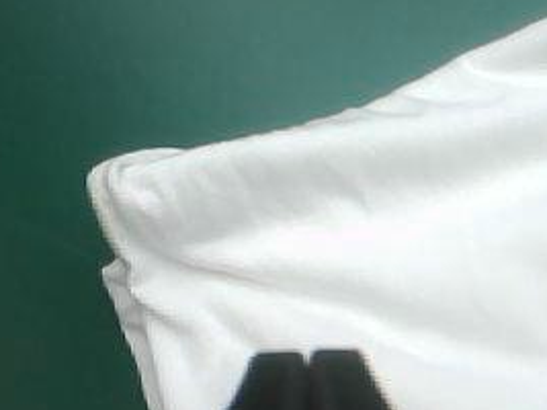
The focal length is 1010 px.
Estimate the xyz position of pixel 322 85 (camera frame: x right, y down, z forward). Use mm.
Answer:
(18, -44, 368)

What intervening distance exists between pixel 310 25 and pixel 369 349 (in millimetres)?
124

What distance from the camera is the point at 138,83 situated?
385mm

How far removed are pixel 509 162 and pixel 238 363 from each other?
0.114 metres

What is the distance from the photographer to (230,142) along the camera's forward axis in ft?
1.216

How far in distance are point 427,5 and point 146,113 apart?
0.368 ft

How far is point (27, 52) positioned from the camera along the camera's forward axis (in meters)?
0.400

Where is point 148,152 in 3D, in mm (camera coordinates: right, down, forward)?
(-45, -19, 365)

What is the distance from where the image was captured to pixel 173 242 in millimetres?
345

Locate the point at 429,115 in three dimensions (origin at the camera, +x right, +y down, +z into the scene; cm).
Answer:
(5.5, -3.1, 35.2)

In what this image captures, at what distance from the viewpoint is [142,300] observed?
1.158 ft

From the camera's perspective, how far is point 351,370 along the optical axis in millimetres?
111

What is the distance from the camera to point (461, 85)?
35.6 centimetres

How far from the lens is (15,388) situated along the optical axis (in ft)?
1.193

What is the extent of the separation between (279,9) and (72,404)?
0.162 meters

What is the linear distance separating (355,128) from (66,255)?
0.115 metres

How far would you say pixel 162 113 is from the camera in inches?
14.95

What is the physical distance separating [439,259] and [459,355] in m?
0.033
